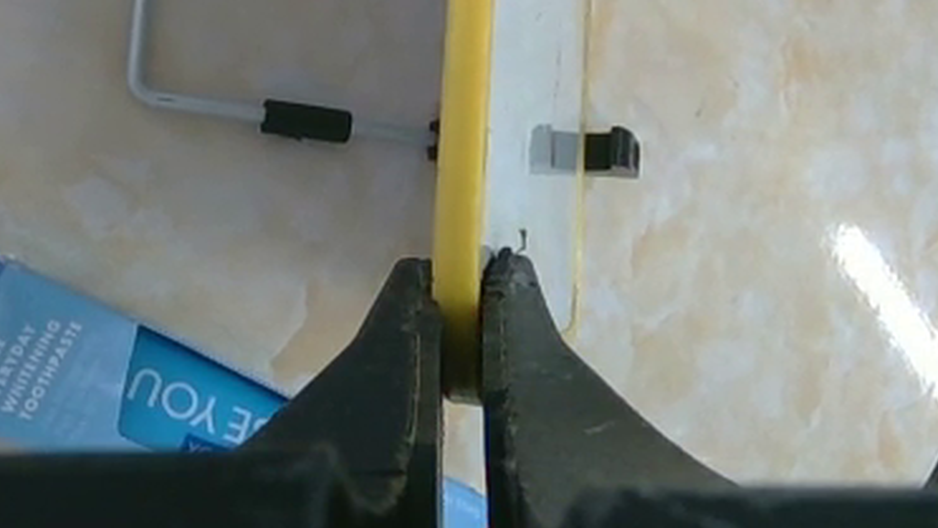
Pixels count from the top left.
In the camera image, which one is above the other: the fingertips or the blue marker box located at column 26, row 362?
The fingertips.
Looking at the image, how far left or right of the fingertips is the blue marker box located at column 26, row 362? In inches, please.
4.1 inches left.
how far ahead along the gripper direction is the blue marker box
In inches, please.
Approx. 1.2 inches.
